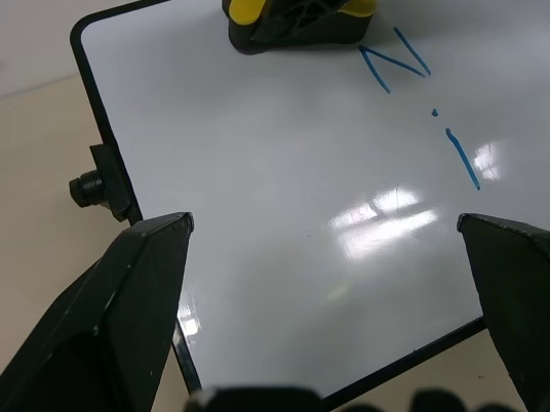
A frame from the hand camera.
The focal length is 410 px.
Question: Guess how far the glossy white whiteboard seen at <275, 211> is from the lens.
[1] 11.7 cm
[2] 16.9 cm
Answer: 2

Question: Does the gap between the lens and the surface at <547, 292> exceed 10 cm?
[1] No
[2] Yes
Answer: 1

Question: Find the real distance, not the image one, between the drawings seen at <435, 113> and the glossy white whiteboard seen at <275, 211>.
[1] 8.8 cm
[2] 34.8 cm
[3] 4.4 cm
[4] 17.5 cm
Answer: 1

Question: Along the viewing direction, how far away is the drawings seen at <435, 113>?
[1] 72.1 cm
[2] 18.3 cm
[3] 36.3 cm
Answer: 2

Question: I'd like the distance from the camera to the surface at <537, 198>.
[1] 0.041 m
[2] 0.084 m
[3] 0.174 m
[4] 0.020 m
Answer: 3

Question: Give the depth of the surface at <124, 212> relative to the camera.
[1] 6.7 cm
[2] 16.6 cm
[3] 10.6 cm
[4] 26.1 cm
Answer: 2

